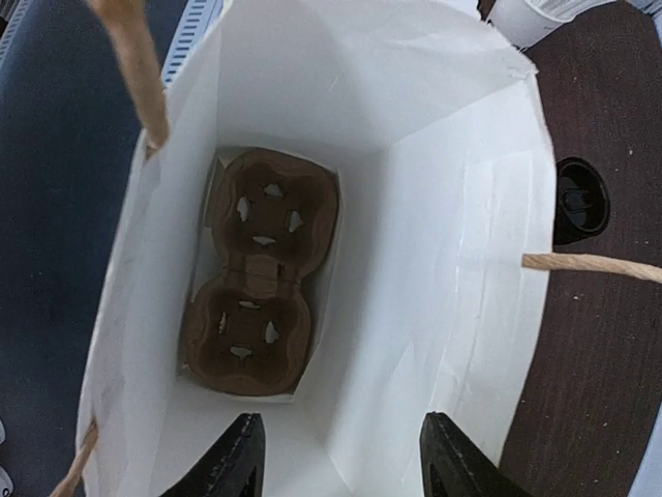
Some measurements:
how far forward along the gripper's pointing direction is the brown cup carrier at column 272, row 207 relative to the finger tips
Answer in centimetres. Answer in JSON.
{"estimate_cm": 24.0}
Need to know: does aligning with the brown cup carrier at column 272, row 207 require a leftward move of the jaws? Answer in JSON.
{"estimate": true}
